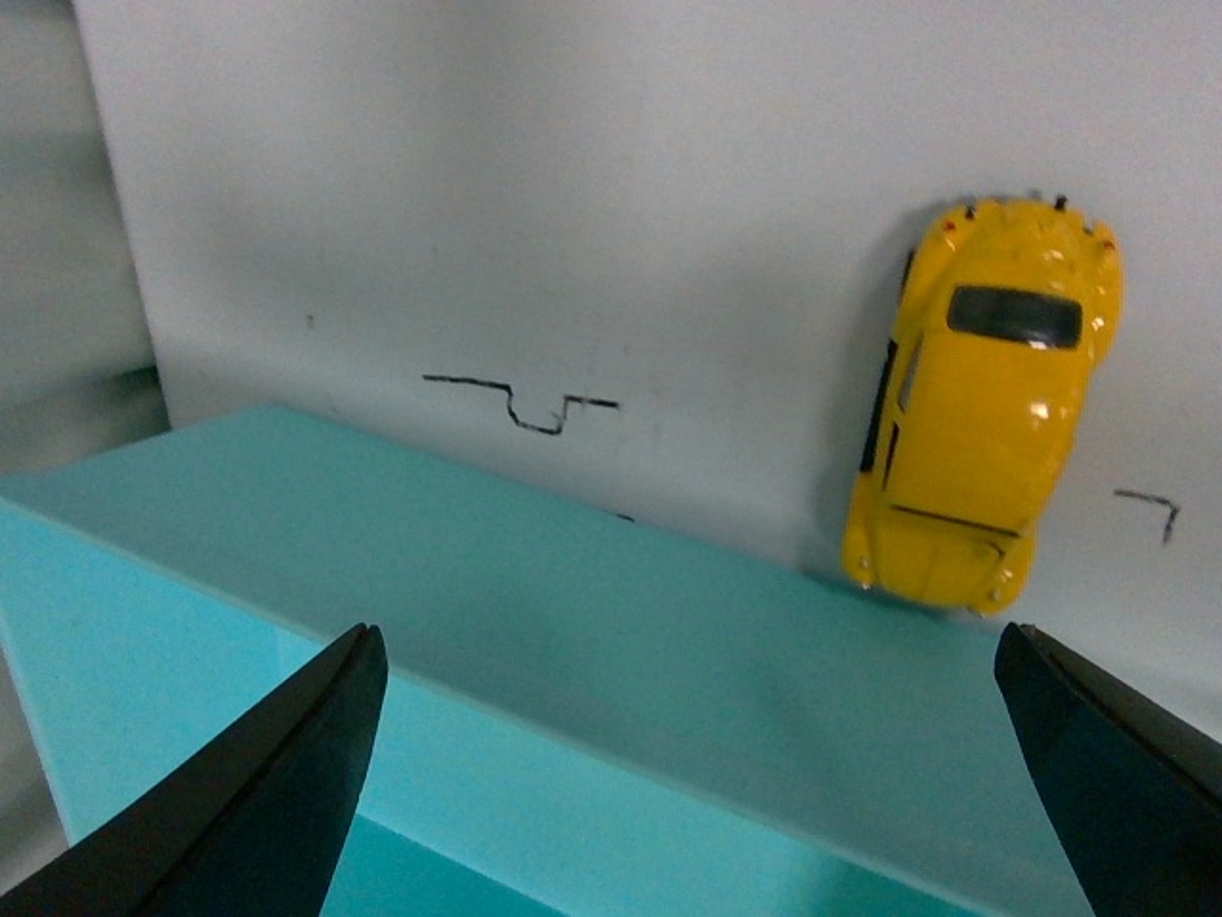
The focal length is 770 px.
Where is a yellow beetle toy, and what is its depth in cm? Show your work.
Position in the image: (986, 398)
Opposite edges: (937, 606), (1036, 199)
Size in pixels = sqrt((1036 - 937)**2 + (606 - 199)**2) = 419 px
True size ~ 10.0 cm
Distance = focal length * true size / size in pixels = 770 * 10.0 / 419 = 18.4 cm
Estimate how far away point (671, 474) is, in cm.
24.4
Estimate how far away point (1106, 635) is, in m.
0.203
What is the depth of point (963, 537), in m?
0.185
